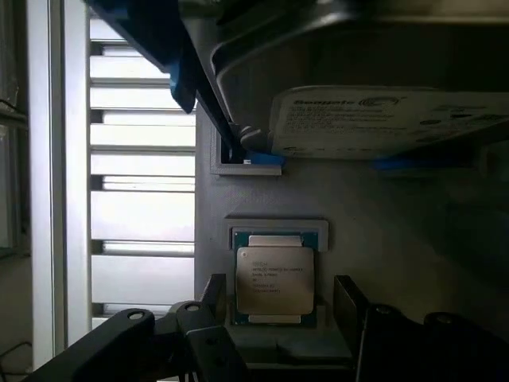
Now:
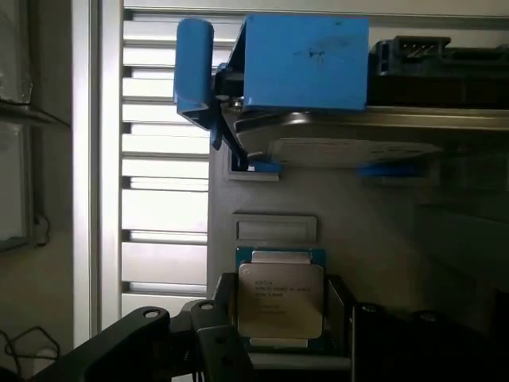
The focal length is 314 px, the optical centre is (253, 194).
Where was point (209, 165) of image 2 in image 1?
[195, 158]
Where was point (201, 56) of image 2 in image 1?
out of view
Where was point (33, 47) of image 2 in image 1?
[19, 48]
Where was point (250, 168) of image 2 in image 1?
[245, 162]
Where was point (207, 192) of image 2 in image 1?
[193, 192]
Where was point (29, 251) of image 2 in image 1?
[16, 262]
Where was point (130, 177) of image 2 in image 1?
[102, 177]
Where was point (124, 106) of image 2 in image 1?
[92, 90]
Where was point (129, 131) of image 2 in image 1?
[100, 121]
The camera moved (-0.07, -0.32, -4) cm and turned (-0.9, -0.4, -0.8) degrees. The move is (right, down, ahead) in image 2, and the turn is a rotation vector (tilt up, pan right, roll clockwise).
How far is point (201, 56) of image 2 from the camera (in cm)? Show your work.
Match in image 1: out of view, so can't triangulate
Depth ≈ 6.0 cm
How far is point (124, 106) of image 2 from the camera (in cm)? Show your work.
Match in image 1: (92, 90)
Lens distortion: small
Without the rotation = (92, 90) rotated by (0.9, 0.4, 0.8) degrees = (95, 83)
Parallax in x = 95 - 124 = -29 px
Pixels from centre = 95 - 253 = -158 px
Depth = (focal length · move right - pixels from centre · move ahead) / parallax = (314 · (-0.07) - (-158) · (-4)) / (-29) = (-21.98 - 632) / (-29) = -653.98 / (-29) = 22.6 cm
